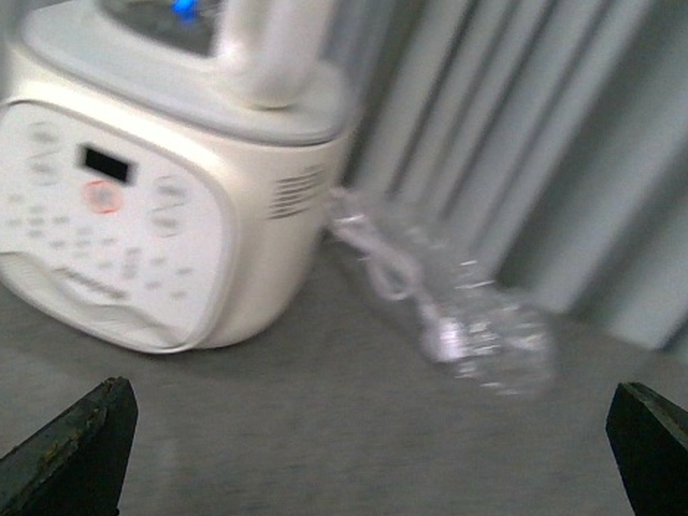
In the real scene, the point at (25, 77) and the point at (210, 491) are separated by 24.2 cm, point to point.
Measured in 3D, the distance from the point at (352, 385) to the point at (572, 243) is 29.5 cm.
The camera is separated from the point at (413, 181) by 56.8 cm.
